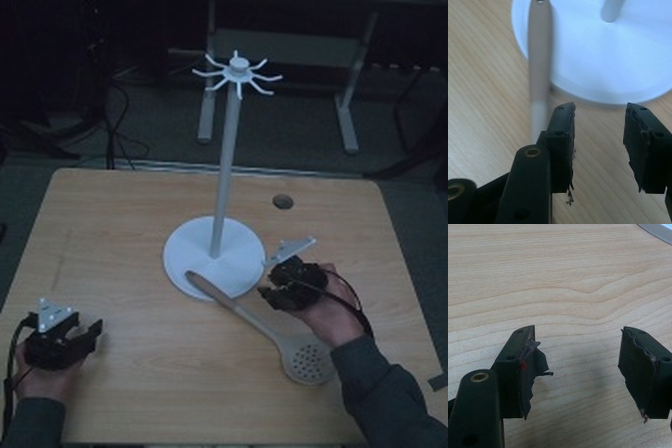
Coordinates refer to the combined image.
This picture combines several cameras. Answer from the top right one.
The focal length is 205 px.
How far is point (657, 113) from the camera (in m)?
0.214
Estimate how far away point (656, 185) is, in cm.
7.8
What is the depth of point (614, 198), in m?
0.183
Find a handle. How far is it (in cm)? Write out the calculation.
Pixel: (538, 69)
Edges: (529, 70), (551, 70)
Apparent size = 551 − 529 = 22 px
Actual size ≈ 1.9 cm
Distance = focal length × actual size / apparent size = 205 × 1.9 / 22 = 17.7 cm
